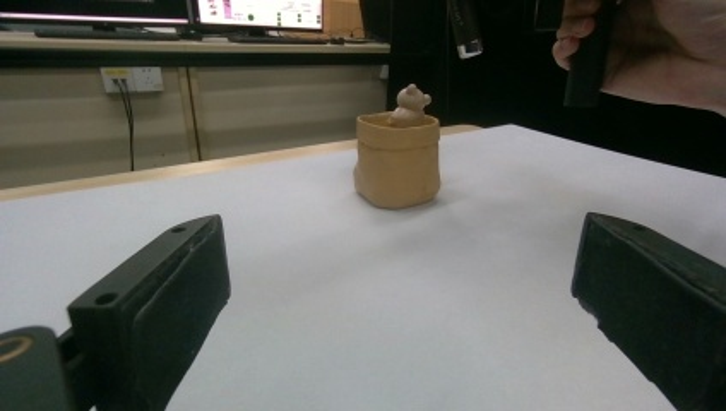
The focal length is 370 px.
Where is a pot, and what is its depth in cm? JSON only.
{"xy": [396, 161], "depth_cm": 32.5}
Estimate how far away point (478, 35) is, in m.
0.28
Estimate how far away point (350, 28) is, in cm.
208.7
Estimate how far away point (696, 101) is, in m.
0.25
